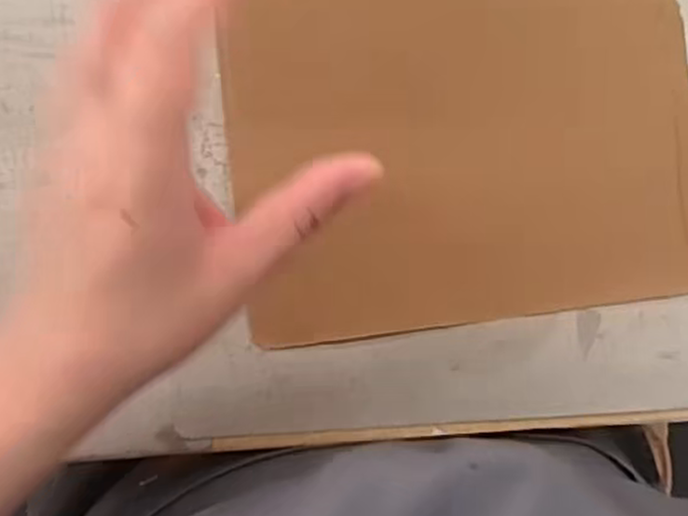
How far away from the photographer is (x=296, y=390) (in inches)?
14.56

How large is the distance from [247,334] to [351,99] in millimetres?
127

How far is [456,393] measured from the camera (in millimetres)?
369

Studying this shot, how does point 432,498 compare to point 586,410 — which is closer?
point 432,498

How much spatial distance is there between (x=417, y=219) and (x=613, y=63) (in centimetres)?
12.8

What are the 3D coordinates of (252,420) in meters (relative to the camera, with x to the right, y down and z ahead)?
(-0.044, 0.079, 0.369)

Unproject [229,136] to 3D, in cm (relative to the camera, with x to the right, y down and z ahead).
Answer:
(-5.5, -5.9, 36.0)

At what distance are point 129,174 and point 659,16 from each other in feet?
0.948

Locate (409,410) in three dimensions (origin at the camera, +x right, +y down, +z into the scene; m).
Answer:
(0.033, 0.076, 0.371)

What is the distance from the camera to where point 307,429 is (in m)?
0.372

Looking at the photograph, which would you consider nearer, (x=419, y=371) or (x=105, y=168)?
(x=105, y=168)

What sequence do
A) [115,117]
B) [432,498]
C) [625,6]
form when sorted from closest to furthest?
[115,117], [432,498], [625,6]

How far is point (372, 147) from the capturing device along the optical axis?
1.194 ft

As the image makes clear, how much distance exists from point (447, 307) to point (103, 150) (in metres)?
0.205

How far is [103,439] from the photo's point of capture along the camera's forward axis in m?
0.359

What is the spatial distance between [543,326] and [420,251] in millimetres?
73

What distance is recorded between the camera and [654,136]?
0.366m

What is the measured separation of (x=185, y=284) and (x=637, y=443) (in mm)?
372

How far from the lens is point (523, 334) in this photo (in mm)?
367

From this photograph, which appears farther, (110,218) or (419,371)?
(419,371)

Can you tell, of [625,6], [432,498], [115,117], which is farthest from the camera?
[625,6]

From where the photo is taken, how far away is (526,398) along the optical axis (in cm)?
37.1

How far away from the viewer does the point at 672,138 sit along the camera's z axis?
0.367 metres
